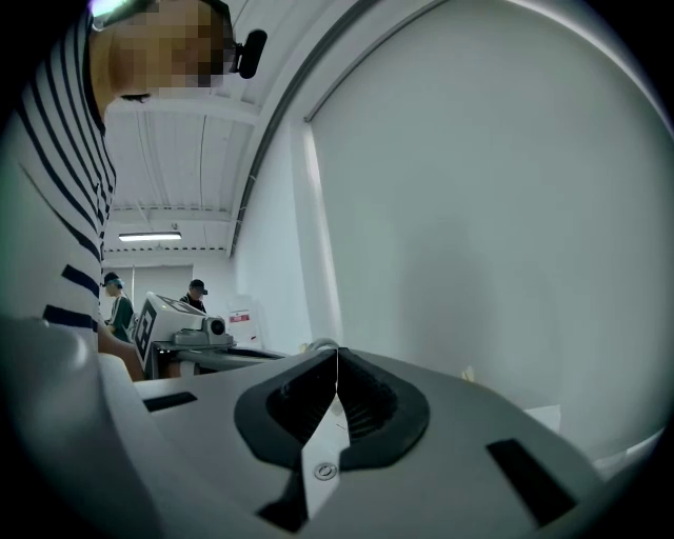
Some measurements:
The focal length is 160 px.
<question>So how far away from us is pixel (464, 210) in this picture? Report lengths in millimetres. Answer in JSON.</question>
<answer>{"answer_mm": 341}</answer>
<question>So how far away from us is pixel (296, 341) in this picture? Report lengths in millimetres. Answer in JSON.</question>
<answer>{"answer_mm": 752}</answer>
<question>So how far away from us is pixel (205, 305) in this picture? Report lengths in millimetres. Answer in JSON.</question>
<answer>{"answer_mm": 3159}</answer>
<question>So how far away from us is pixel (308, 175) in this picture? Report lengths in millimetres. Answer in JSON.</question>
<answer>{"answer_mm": 852}</answer>
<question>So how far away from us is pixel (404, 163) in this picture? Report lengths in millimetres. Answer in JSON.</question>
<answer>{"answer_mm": 465}</answer>
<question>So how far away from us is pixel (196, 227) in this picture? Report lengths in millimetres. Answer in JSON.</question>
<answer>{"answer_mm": 2439}</answer>
